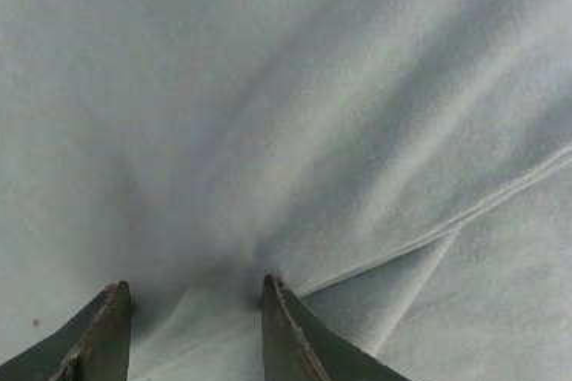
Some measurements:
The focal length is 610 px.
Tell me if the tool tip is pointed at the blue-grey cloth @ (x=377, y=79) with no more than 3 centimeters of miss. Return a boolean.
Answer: False
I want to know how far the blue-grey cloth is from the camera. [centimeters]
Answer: 12.8
